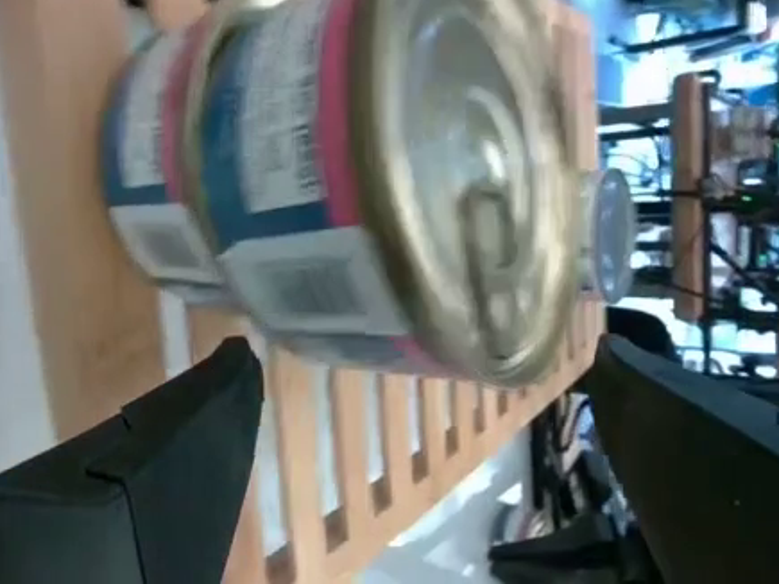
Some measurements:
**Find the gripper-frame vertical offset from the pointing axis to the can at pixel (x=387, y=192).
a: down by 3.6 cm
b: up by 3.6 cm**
b

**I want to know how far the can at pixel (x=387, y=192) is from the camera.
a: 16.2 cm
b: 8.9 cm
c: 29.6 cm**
b

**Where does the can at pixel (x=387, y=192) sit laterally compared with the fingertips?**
Left by 0.7 cm

